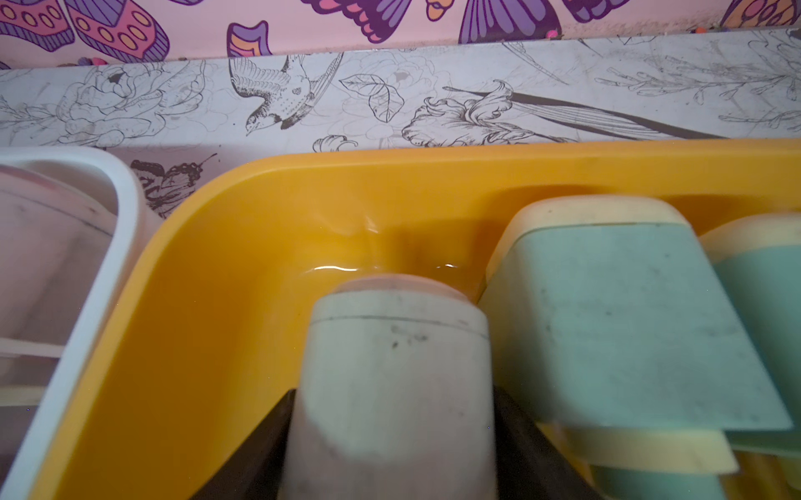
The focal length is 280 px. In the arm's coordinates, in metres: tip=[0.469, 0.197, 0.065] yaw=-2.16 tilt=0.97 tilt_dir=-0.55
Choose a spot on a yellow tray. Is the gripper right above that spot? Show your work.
Yellow tray: at (298, 223)
Going straight down, the gripper lands at: (401, 407)
Error right in the picture ~ -0.050 m
Error up in the picture ~ 0.075 m
Picture right, in the arm's axes = (cos(yaw), sin(yaw)) = (cos(-2.16), sin(-2.16)) = (-0.556, -0.831)
Picture up, in the arm's axes = (-sin(yaw), cos(yaw)) = (0.831, -0.556)
Move = error right * picture right + error up * picture up = -0.050 * (-0.556, -0.831) + 0.075 * (0.831, -0.556) = (0.090, 0.000) m
New position = tip + move = (0.469, 0.197) + (0.090, 0.000) = (0.559, 0.197) m
Length of the move = sqrt(0.090**2 + 0.000**2) = 0.090 m
Lined up (within 0.02 m)? 0.090 >= 0.02, so no
